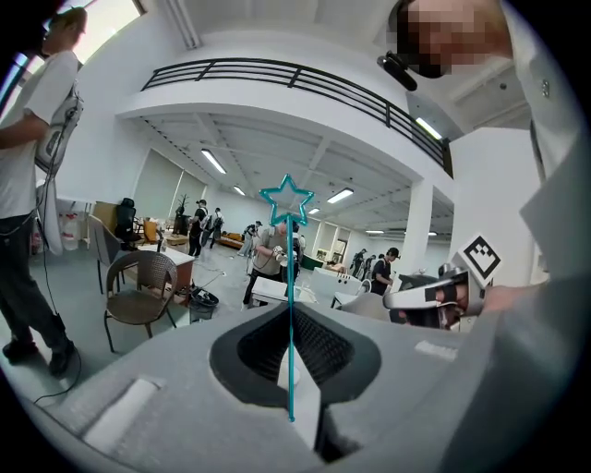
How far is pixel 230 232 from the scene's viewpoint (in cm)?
483.8

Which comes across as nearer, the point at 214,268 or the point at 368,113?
the point at 368,113

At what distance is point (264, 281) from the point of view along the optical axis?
5.314 feet

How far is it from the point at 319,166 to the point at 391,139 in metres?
1.53

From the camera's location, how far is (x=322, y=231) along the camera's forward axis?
15.434ft

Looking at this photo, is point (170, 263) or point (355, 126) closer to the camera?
point (170, 263)

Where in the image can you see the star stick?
(290, 247)

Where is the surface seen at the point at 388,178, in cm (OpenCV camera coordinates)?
(188.4, -106.7, 228.5)

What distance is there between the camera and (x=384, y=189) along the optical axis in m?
2.71

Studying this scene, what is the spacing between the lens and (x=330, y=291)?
405.0 cm

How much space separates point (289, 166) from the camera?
10.212 ft

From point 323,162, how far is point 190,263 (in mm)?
2792

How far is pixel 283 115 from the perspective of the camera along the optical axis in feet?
4.27

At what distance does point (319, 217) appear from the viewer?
468.8 cm

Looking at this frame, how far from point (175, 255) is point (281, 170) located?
9.820 ft

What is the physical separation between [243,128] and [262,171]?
1.72m

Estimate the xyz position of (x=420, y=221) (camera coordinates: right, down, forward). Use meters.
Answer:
(1.746, -0.166, 1.480)

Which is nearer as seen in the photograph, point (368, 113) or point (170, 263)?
point (170, 263)
